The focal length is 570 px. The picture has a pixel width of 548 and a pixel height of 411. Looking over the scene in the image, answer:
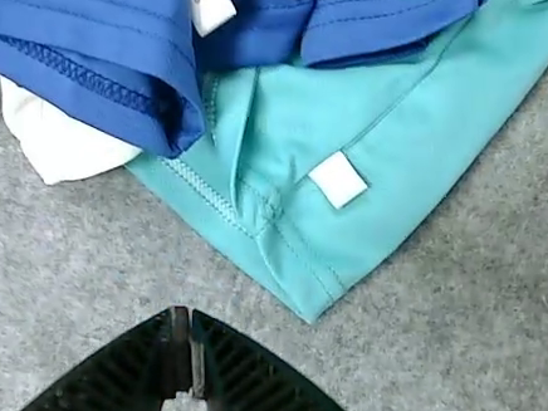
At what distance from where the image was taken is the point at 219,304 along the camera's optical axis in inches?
8.81

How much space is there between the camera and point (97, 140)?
0.668 feet

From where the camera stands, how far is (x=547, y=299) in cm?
21.7

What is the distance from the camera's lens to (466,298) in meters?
0.218

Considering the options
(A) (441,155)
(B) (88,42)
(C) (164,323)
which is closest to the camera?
(C) (164,323)

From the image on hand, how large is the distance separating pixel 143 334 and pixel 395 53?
0.128m

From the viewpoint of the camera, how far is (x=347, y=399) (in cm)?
22.2

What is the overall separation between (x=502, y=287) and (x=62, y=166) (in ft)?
0.554

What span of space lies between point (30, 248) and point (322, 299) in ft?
0.398

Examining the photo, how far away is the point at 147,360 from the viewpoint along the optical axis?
110 millimetres

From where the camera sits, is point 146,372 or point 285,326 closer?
point 146,372

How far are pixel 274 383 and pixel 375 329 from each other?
123 millimetres

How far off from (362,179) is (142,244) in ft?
0.293

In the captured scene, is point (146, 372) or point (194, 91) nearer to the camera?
point (146, 372)

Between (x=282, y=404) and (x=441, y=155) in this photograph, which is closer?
(x=282, y=404)

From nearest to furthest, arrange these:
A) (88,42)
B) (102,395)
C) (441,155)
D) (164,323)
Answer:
(102,395) → (164,323) → (88,42) → (441,155)

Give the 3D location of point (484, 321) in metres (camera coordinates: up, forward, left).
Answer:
(-0.042, 0.218, -0.076)

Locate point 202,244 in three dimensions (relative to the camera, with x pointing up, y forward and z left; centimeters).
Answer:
(-1.5, 22.4, 2.8)

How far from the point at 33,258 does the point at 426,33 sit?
0.171m

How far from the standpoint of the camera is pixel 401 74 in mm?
197

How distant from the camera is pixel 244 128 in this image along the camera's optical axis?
0.198m

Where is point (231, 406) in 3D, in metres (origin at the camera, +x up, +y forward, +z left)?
(-0.035, 0.099, 0.007)

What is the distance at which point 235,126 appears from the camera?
199 millimetres
